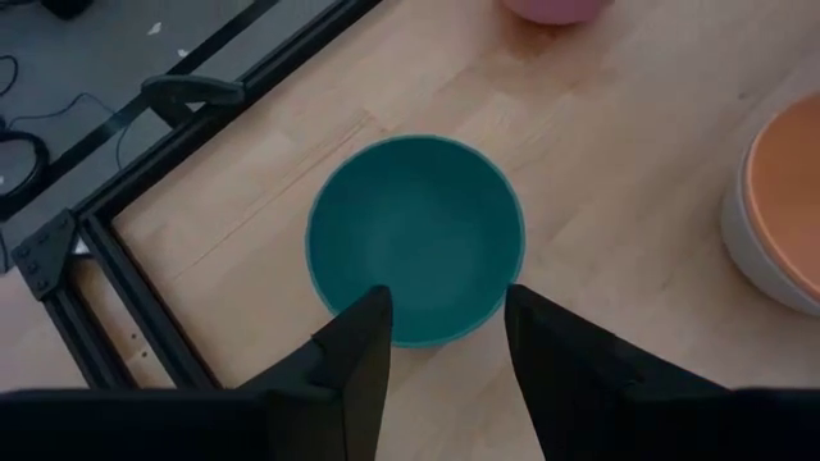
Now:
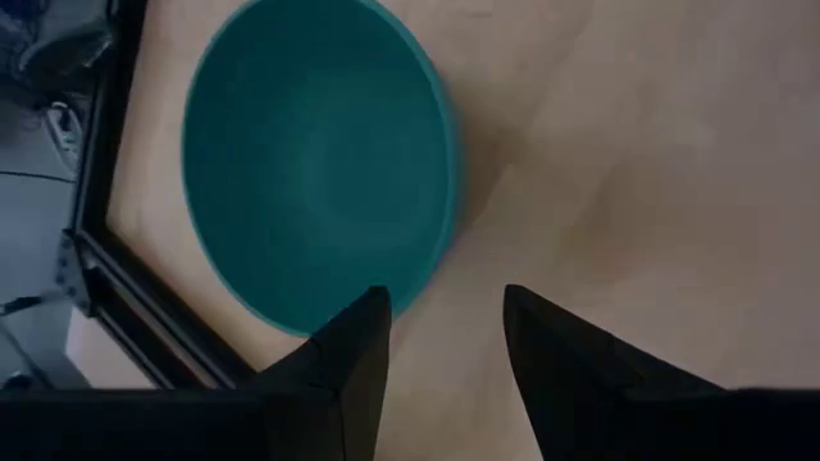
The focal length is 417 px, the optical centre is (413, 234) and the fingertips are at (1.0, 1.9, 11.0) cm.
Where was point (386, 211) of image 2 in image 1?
[426, 288]
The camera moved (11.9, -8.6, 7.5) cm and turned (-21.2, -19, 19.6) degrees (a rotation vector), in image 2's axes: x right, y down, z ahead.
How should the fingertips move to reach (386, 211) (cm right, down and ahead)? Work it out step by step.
Same point in image 1: (426, 288)
Lens distortion: small
Without the rotation = (426, 288) rotated by (21.2, 19, -19.6) degrees = (564, 97)
Parallax in x = 564 − 386 = 178 px
Pixels from centre = 564 − 413 = 151 px
Depth = (focal length × move right − pixels from centre × move ahead) ÷ parallax = (417 × 11.9 − 151 × 7.5) ÷ 178 = (4962.3 − 1132.5) ÷ 178 = 3829.8 ÷ 178 = 21.5 cm
Right of the camera = (x − centre x) × depth ÷ focal length = (386 − 413) × 21.5 ÷ 417 = -1.4 cm
Down from the camera = (y − centre y) × depth ÷ focal length = (211 − 234) × 21.5 ÷ 417 = -1.2 cm
From the fingertips = (right, down, depth) − fingertips = (-1.4, -1.2, 21.5) − (1.0, 1.9, 11.0) = (-2.4, -3.1, 10.5) cm
If I closed now, would that point be between the fingertips? no
